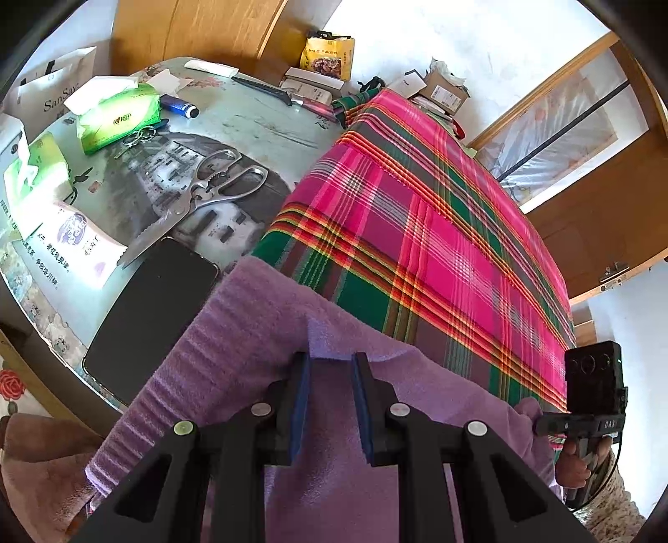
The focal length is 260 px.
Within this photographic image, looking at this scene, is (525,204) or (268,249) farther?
(525,204)

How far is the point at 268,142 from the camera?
33.9 centimetres

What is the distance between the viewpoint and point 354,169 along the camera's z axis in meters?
0.21

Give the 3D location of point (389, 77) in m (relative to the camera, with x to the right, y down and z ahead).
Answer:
(0.272, -1.010, 0.853)

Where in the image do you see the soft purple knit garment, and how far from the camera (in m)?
[234, 334], 0.093 m

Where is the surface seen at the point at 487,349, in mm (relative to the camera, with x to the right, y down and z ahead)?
(151, 54, 212)

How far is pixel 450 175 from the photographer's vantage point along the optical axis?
0.31m

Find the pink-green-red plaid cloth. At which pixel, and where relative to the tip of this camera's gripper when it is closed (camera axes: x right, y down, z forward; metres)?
(418, 234), offset (0.078, -0.088, 0.085)

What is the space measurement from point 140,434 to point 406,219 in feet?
0.77

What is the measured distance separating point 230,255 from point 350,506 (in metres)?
0.25

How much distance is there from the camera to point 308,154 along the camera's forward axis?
1.201 ft

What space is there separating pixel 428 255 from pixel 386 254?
5.0 cm

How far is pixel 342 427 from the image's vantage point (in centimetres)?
11.1

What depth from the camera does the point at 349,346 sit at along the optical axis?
0.402 ft

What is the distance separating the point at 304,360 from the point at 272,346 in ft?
0.05

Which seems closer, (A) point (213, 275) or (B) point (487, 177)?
(A) point (213, 275)

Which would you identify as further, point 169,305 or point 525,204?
point 525,204

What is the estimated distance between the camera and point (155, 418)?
0.225ft

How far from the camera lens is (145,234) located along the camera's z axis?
8.42 inches
